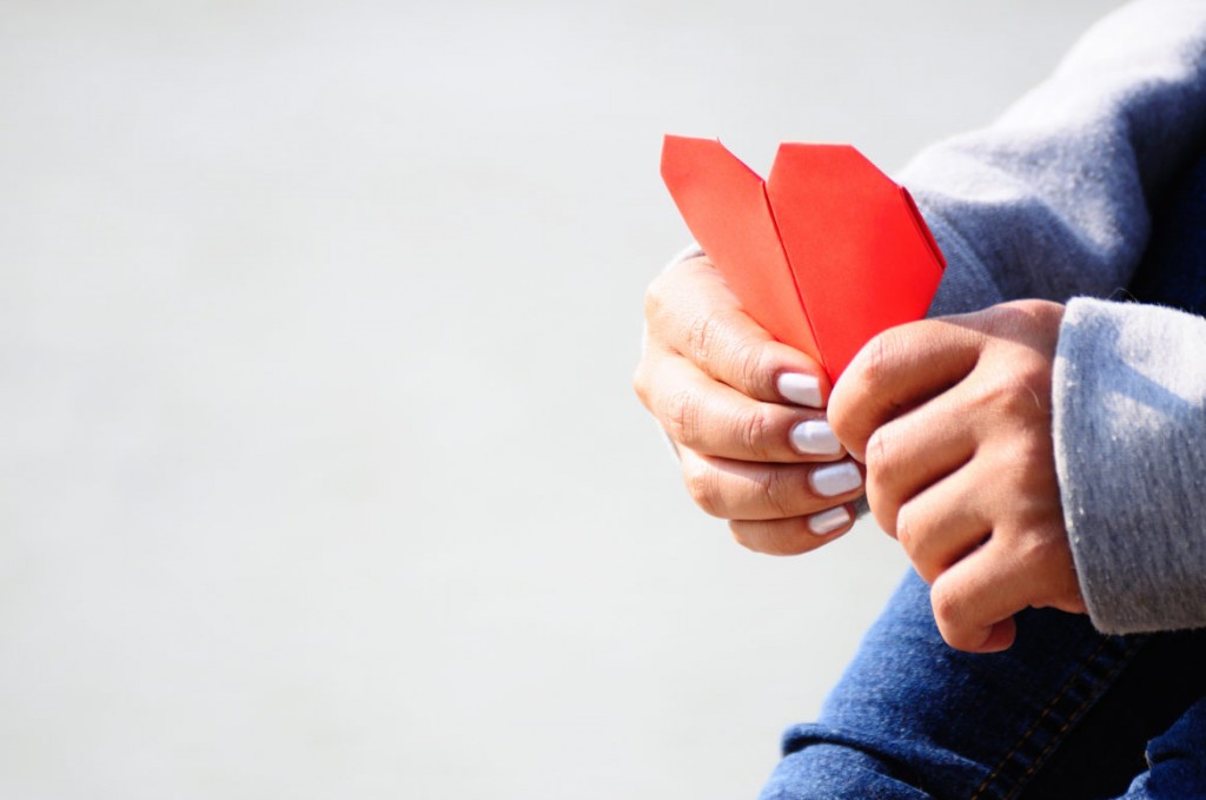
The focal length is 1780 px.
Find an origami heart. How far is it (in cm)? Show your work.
Pixel: (807, 243)
Edge pixels: (662, 156), (925, 310)
Size in pixels = sqrt((925 - 662)^2 + (310 - 156)^2) = 305 px
Actual size: about 7.6 cm
Depth = focal length * actual size / size in pixels = 1780 * 7.6 / 305 = 44.4 cm
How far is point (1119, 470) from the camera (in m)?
0.396
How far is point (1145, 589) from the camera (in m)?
0.401
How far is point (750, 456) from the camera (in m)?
0.470
